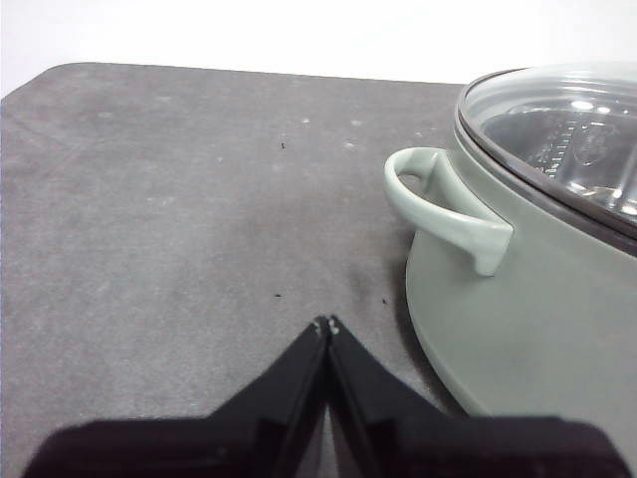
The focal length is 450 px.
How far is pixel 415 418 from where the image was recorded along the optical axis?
57mm

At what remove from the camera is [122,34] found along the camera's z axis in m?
0.696

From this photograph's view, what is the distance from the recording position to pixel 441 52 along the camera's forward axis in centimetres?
74.6

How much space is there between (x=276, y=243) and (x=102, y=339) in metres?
0.140

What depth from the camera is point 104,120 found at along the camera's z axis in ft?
1.718

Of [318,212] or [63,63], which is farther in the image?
[63,63]

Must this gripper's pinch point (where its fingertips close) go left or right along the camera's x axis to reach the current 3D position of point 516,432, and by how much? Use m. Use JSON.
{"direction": "right", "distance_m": 0.022}

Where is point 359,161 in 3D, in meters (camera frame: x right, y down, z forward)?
(0.037, -0.085, 0.490)

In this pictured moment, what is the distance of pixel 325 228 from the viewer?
37.9cm

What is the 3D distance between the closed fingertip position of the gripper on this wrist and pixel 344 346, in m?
0.015

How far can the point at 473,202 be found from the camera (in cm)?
18.8

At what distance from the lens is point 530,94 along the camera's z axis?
280 millimetres

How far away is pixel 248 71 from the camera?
0.739 meters

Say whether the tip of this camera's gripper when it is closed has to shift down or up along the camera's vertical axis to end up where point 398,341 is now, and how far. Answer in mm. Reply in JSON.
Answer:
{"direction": "down", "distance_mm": 34}

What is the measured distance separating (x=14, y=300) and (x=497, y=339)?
0.284 metres

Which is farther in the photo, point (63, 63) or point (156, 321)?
point (63, 63)

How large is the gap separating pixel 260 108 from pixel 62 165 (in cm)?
25.7

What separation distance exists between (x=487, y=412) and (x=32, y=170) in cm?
42.9

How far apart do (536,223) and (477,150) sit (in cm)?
4.8

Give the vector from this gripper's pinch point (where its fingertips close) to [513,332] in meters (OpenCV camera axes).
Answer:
(0.074, 0.007, 0.059)

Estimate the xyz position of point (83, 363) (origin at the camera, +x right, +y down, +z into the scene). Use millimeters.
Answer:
(-134, 69, 252)

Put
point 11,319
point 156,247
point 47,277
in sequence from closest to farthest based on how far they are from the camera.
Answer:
point 11,319 → point 47,277 → point 156,247

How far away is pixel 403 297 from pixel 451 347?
0.322 ft

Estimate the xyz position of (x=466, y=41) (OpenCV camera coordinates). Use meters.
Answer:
(0.228, -0.322, 0.738)

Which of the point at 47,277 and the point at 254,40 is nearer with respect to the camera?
the point at 47,277

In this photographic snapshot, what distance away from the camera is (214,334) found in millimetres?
276

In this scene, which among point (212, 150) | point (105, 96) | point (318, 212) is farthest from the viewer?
point (105, 96)
